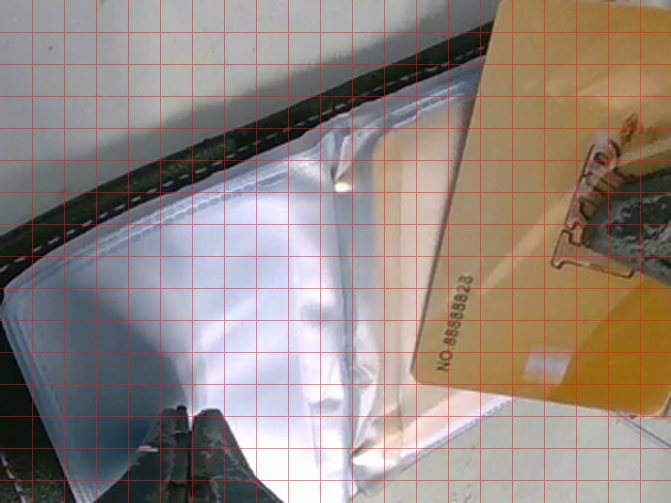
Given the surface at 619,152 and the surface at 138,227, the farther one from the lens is the surface at 619,152.
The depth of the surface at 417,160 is 16.2 centimeters.
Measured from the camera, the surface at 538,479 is 27.4 centimeters away.
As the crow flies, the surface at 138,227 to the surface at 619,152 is 8.7 centimeters.
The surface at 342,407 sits 17.7 centimeters from the camera.
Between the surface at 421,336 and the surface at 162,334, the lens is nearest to the surface at 162,334.
